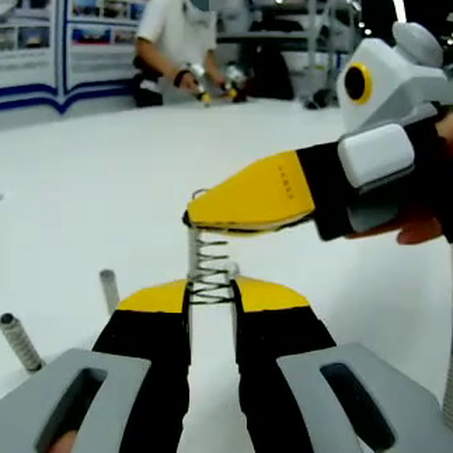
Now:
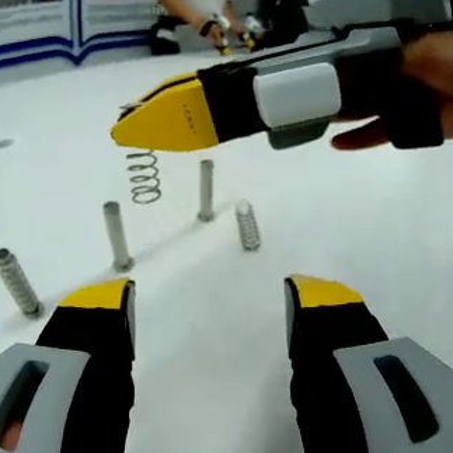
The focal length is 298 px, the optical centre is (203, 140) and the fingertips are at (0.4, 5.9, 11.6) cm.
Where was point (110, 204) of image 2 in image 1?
[106, 272]
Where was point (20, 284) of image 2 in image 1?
[24, 344]
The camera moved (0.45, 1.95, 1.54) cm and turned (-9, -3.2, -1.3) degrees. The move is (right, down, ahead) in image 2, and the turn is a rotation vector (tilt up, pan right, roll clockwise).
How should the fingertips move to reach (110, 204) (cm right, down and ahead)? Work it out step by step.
In image 1: (106, 272)
Lens distortion: too large to triangulate
Depth by eye ≈ 19.3 cm
Right of the camera ≈ -6.4 cm
Down from the camera ≈ 4.4 cm
From the fingertips = (right, down, depth) − fingertips = (-6.4, 4.4, 19.3) − (0.4, 5.9, 11.6) = (-6.8, -1.5, 7.7) cm
Is that point where the fingertips would close? no
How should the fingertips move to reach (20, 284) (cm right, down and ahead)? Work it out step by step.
In image 1: (24, 344)
Lens distortion: too large to triangulate
Depth by eye ≈ 14.3 cm
Right of the camera ≈ -11.4 cm
Down from the camera ≈ 8.9 cm
From the fingertips = (right, down, depth) − fingertips = (-11.4, 8.9, 14.3) − (0.4, 5.9, 11.6) = (-11.8, 3.0, 2.7) cm
Is that point where the fingertips would close? no
